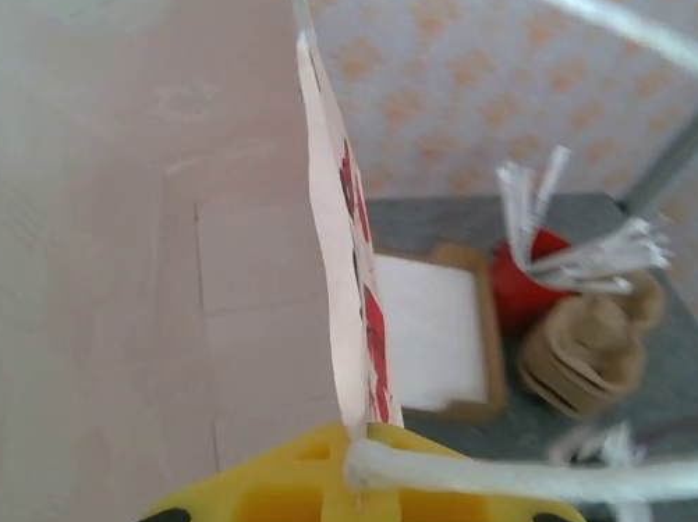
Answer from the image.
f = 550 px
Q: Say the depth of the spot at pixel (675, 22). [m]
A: about 0.659 m
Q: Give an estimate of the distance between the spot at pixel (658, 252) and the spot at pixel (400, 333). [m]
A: about 0.286 m
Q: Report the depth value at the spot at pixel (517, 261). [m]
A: about 0.631 m
